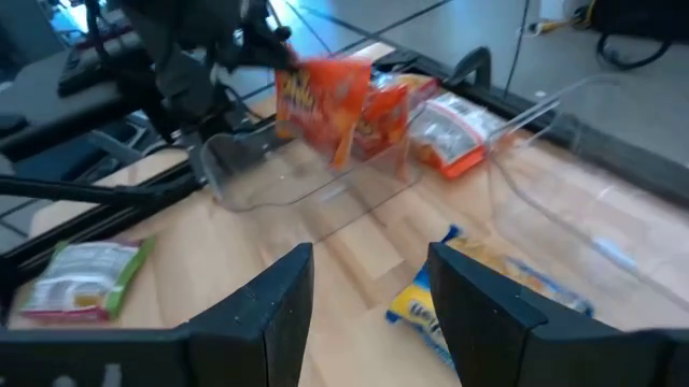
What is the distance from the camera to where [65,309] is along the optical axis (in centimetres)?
41.9

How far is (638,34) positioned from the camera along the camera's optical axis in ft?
5.96

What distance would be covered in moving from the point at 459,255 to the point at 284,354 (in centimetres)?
5.2

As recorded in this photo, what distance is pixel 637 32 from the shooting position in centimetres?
180.8

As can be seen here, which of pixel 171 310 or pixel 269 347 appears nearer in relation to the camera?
pixel 269 347

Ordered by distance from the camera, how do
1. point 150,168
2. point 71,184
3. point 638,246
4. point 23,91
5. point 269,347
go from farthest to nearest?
point 23,91 → point 150,168 → point 71,184 → point 638,246 → point 269,347

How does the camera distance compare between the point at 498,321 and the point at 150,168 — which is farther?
the point at 150,168

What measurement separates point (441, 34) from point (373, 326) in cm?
261.9

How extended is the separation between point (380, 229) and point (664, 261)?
27.5cm

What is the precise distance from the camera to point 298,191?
0.51m

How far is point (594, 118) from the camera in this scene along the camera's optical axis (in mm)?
1601

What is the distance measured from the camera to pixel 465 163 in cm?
45.3

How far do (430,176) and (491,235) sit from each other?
0.12m

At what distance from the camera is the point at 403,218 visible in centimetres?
43.0

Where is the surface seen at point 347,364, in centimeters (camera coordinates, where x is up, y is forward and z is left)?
(-15.9, 32.5, -0.5)

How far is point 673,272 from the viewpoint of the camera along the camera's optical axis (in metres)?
0.32

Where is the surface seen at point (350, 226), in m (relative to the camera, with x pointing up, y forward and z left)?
(-0.039, 0.440, -0.010)
